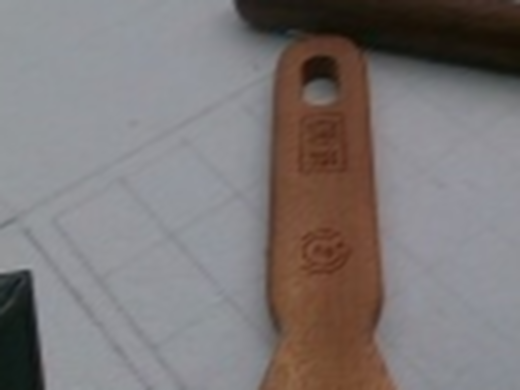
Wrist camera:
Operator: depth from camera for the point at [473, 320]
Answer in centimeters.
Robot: 17.1
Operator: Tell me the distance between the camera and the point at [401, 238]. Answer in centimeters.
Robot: 18.8
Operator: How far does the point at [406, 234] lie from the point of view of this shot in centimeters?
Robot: 18.9
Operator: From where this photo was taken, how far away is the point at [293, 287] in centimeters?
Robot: 17.1
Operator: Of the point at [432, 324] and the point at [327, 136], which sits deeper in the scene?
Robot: point at [327, 136]
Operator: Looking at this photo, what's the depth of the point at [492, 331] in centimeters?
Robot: 16.9
